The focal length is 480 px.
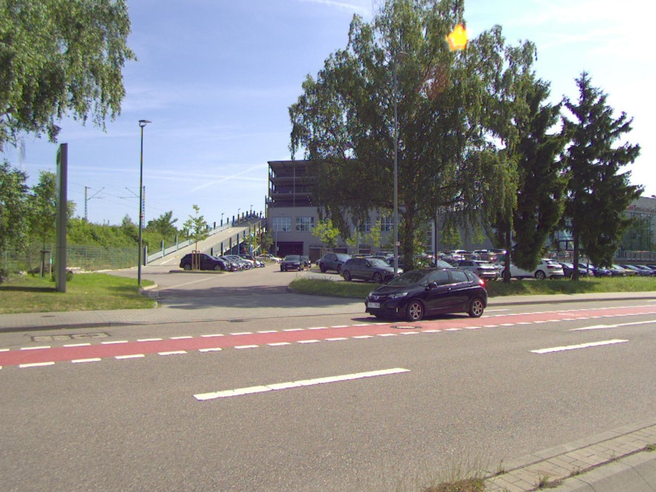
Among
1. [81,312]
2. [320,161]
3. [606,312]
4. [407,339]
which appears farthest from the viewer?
[320,161]

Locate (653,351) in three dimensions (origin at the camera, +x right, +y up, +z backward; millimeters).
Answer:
(5515, -1728, -8711)

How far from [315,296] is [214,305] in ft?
17.8

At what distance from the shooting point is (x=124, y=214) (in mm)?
72210

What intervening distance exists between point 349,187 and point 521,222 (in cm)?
975

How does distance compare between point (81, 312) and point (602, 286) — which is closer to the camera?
point (81, 312)

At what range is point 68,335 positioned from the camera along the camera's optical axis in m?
9.86

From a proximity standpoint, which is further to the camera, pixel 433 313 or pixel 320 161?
pixel 320 161

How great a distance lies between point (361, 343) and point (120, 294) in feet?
37.2

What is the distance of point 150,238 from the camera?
255 feet

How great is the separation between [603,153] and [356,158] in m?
18.4

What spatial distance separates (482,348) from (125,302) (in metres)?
11.0

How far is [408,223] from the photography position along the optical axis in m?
26.7

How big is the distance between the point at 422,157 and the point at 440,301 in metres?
9.39

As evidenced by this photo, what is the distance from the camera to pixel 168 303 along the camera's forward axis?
1579 cm

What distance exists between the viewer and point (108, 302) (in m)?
14.7

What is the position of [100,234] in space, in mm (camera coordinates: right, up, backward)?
(-29330, 1454, -59789)

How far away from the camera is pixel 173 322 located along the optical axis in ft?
40.5

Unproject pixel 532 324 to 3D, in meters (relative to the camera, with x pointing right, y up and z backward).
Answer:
(5.11, -1.90, -12.59)

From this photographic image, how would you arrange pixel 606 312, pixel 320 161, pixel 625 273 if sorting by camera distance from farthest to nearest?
1. pixel 625 273
2. pixel 320 161
3. pixel 606 312

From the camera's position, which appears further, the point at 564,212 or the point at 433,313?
the point at 564,212

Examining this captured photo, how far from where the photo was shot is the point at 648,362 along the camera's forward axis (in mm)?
7527

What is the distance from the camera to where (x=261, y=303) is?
16.6m
